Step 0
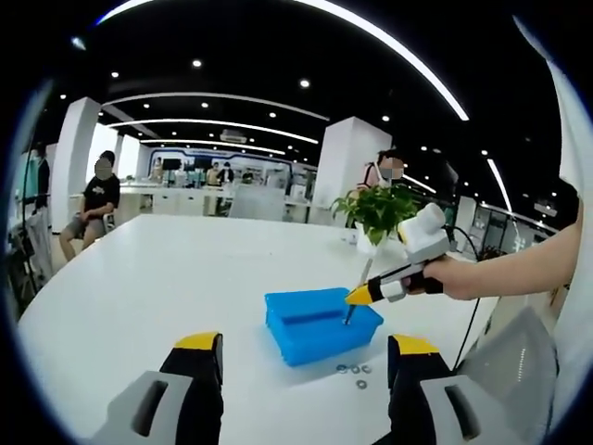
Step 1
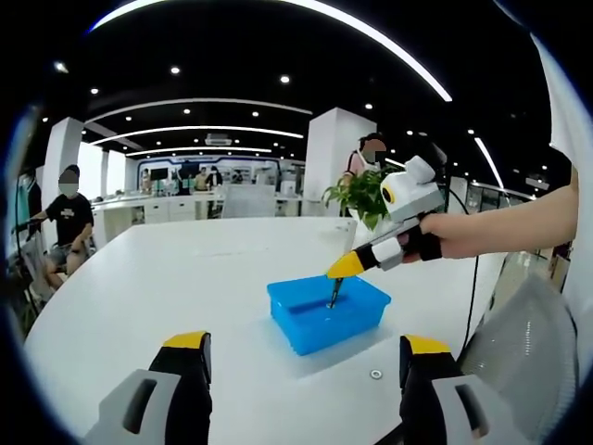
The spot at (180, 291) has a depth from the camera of 0.34 m.
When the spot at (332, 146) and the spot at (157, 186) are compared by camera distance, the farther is the spot at (157, 186).
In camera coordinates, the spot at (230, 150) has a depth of 4.58 m.
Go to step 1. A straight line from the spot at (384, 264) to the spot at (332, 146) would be 3.07 m long.
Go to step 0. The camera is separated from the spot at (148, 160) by 4.11 m.
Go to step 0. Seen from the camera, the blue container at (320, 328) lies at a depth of 0.33 m.
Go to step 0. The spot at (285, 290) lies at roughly 0.44 m from the camera.
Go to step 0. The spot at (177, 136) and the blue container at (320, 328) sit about 6.25 m from each other.
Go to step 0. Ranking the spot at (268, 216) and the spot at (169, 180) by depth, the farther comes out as the spot at (169, 180).
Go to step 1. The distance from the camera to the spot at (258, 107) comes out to 3.13 m.
